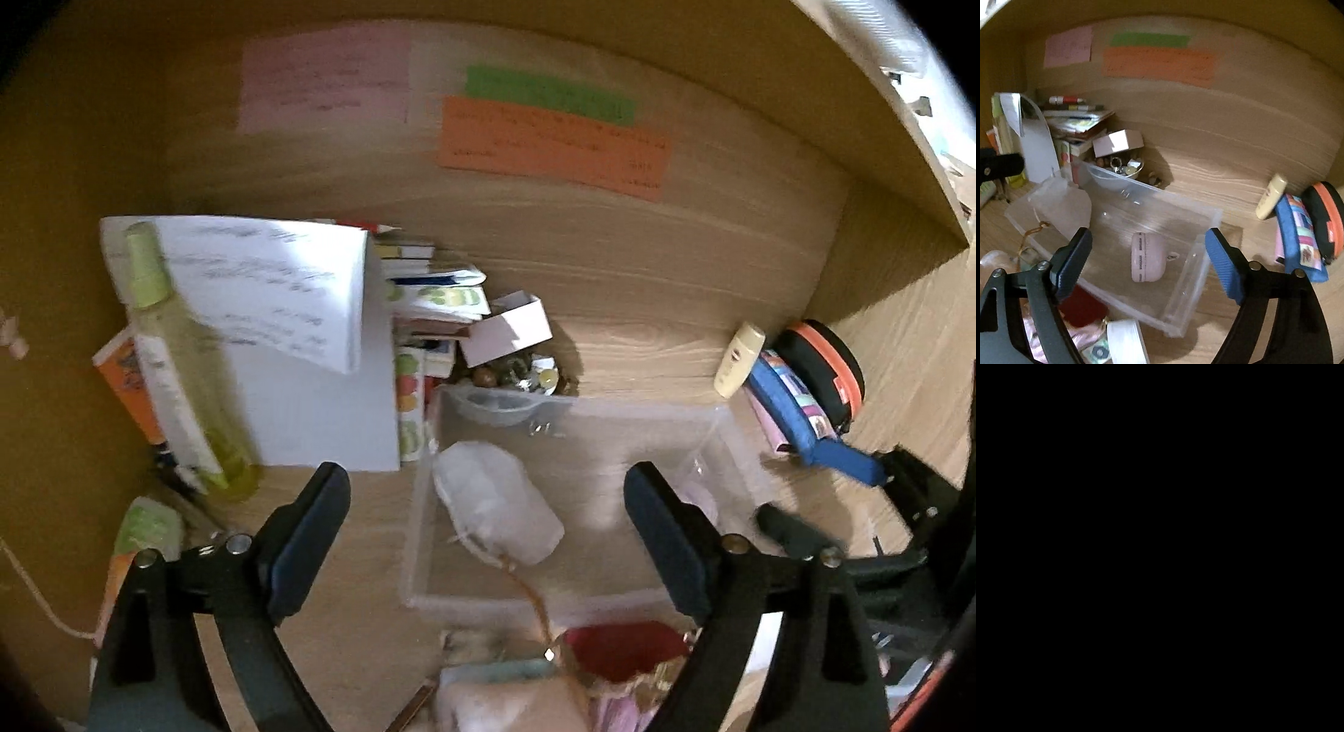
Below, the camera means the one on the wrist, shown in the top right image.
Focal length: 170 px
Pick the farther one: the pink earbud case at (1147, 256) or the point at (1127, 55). It's the point at (1127, 55).
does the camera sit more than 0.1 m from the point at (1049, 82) yes
